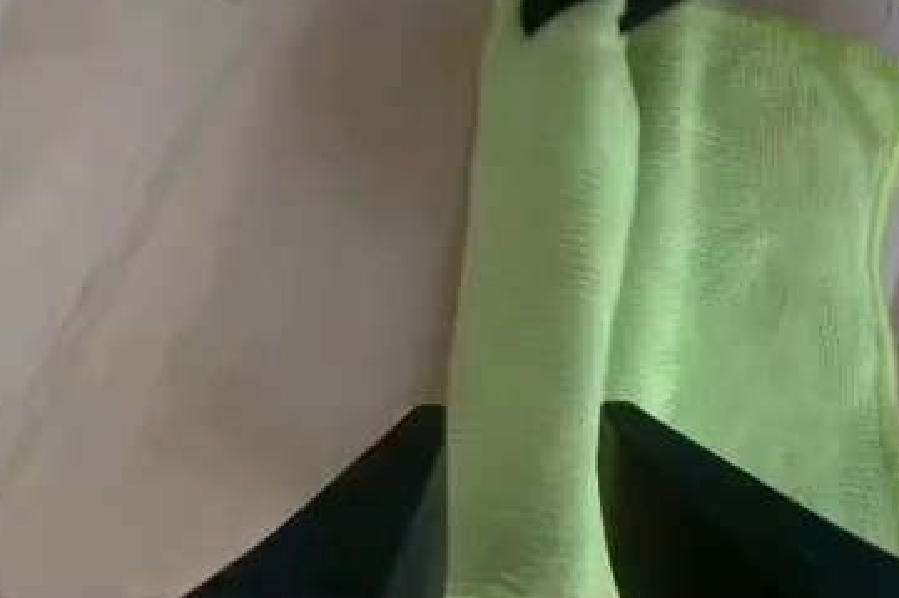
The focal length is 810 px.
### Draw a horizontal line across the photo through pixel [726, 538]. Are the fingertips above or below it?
above

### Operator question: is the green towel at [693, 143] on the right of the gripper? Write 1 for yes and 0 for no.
1

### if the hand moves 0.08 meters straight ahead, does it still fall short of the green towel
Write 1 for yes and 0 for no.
1

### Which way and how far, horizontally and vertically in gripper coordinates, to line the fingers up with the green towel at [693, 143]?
0.051 meters to the right; 0.022 meters up

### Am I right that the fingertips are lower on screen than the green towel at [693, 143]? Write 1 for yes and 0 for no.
1

